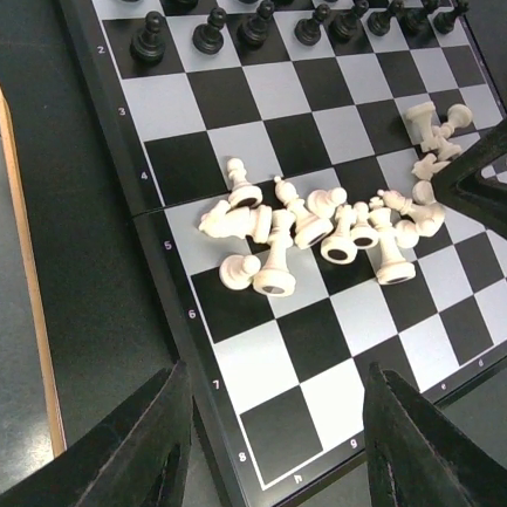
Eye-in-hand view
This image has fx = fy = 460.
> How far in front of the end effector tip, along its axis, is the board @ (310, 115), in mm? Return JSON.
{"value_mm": 183}
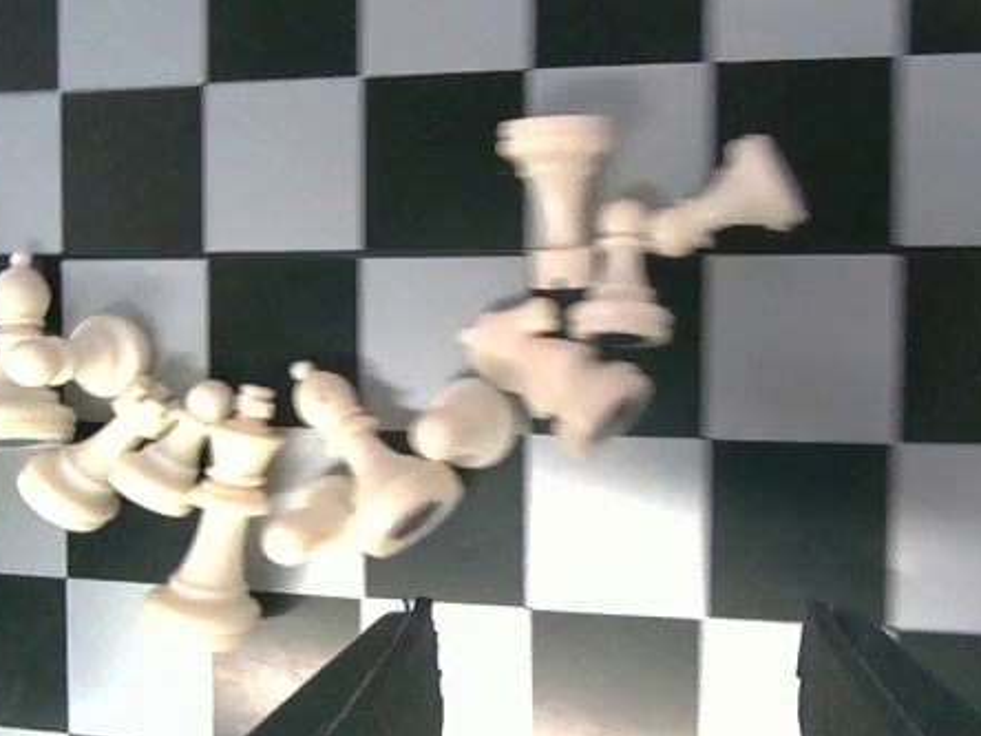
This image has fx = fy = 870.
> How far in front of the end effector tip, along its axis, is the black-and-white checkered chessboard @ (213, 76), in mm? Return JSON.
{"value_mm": 96}
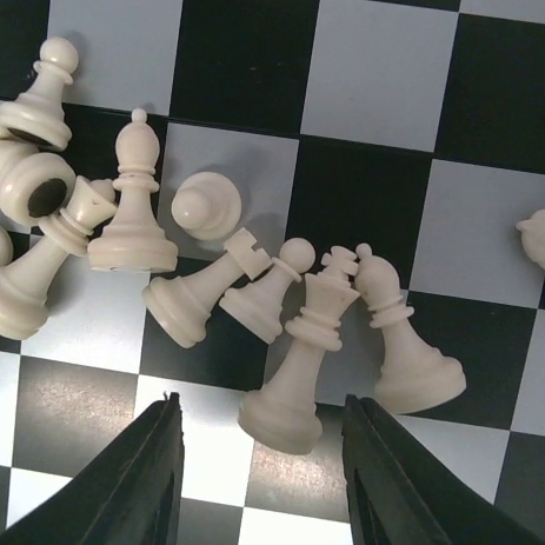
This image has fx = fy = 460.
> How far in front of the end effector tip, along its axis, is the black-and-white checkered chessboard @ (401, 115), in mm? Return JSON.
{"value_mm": 40}
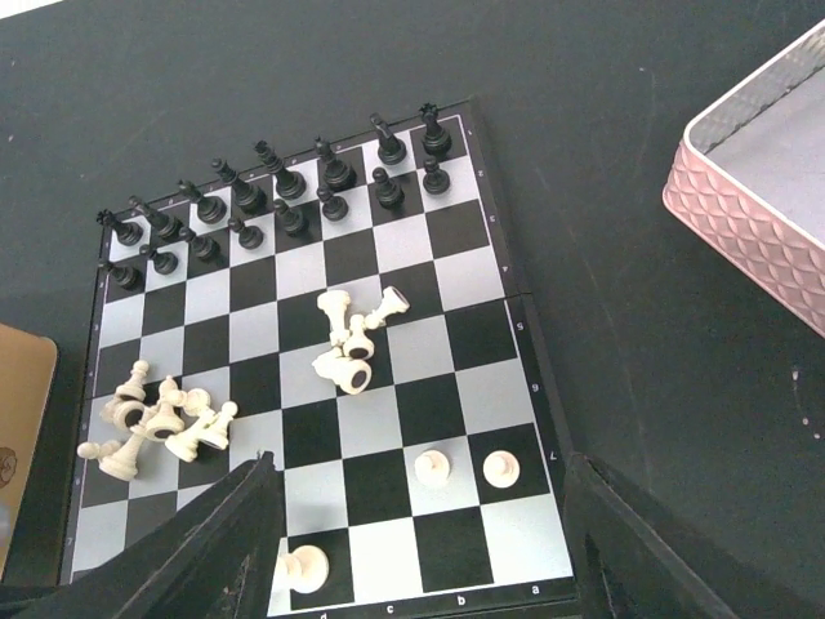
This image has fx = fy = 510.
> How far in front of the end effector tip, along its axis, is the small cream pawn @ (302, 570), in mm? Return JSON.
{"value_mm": 76}
